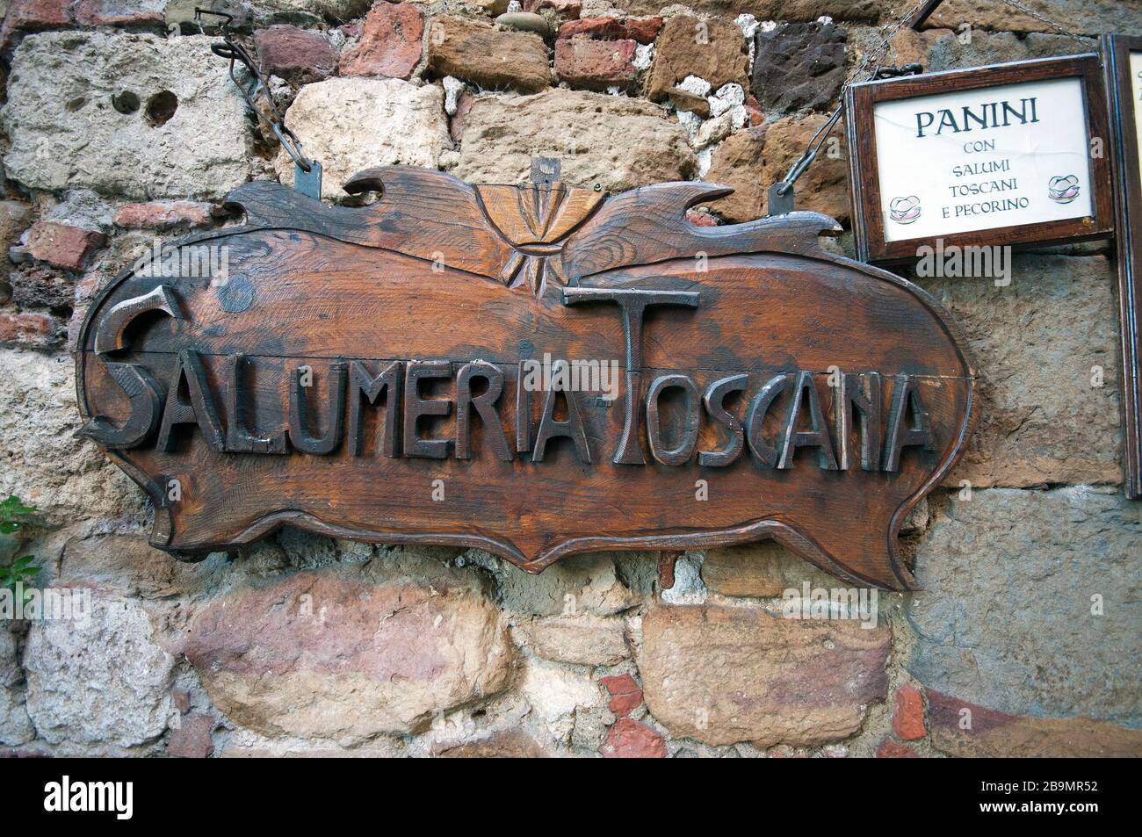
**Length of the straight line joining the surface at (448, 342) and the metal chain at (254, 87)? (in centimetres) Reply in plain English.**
As the crow flies, the surface at (448, 342) to the metal chain at (254, 87) is 41.1 centimeters.

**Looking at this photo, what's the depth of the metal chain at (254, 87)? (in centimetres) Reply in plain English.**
From the lens, the metal chain at (254, 87) is about 87.0 centimeters away.

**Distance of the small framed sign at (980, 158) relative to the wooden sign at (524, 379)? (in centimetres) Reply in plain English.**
The 3D distance between the wooden sign at (524, 379) and the small framed sign at (980, 158) comes to 56.6 centimeters.

